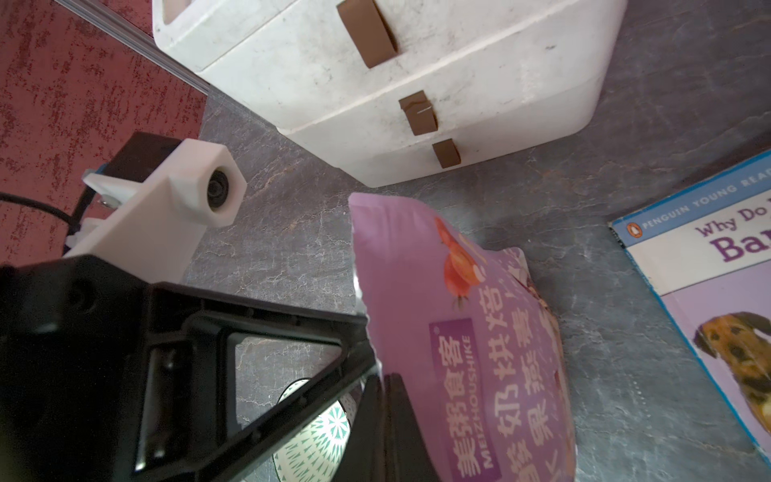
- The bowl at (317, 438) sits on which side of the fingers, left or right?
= left
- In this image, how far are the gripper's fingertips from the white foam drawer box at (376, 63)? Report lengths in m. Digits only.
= 0.17
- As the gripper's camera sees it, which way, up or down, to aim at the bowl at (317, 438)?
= down
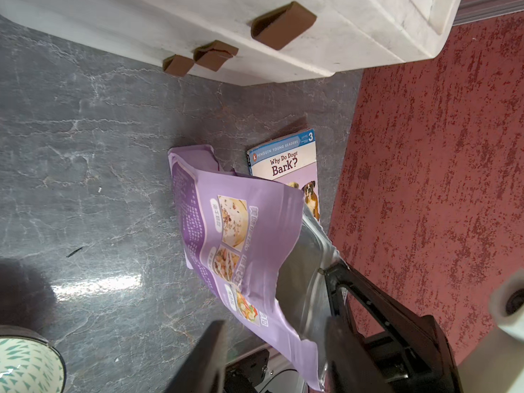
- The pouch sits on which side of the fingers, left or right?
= left
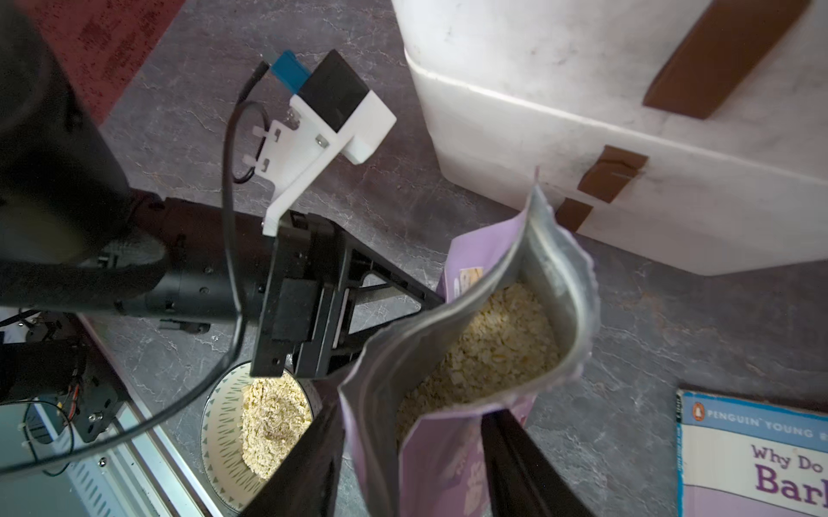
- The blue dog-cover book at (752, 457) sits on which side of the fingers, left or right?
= right
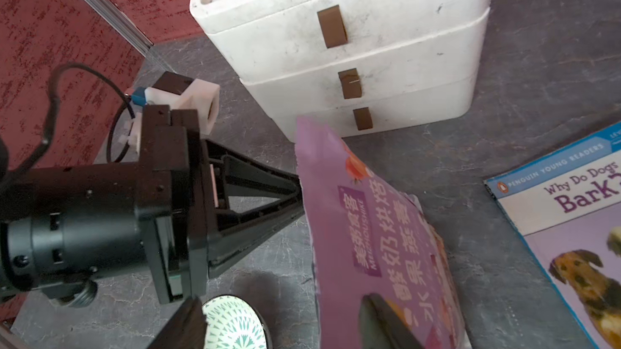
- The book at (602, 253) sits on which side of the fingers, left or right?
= right
